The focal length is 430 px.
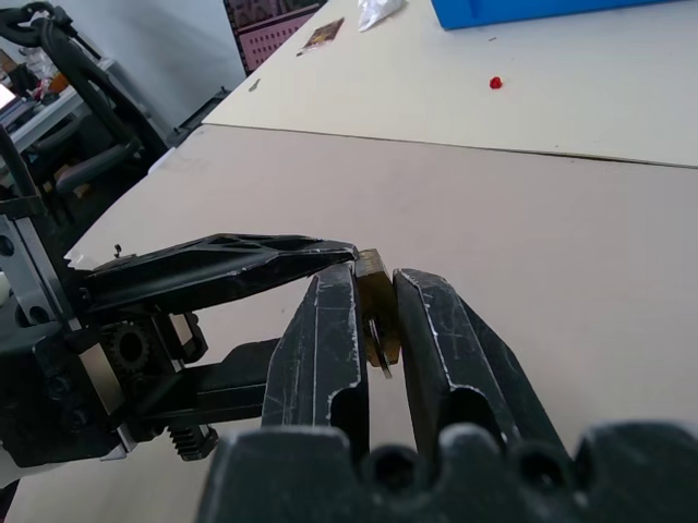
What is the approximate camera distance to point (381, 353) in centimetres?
11.7

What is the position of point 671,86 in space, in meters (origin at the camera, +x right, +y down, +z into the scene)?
(0.193, -0.103, 0.256)

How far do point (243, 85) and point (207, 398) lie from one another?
0.59 metres

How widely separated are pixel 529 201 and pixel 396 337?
0.576 ft

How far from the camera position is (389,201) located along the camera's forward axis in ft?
1.01

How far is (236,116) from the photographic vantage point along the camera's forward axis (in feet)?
1.85

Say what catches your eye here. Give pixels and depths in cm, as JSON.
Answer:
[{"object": "key", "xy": [377, 345], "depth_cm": 11.6}]

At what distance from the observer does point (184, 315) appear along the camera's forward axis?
0.16 m

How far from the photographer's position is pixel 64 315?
0.12m

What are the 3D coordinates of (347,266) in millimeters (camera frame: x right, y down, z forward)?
(1, 1, 104)

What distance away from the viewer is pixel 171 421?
13.9cm

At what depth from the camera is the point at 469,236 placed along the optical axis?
254mm

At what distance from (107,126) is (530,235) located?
1.17 metres

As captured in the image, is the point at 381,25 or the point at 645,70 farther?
the point at 381,25

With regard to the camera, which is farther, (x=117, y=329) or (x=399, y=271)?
(x=117, y=329)

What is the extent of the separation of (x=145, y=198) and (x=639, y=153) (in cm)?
49.6

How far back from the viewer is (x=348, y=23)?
0.59 m

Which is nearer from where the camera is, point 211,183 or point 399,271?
point 399,271
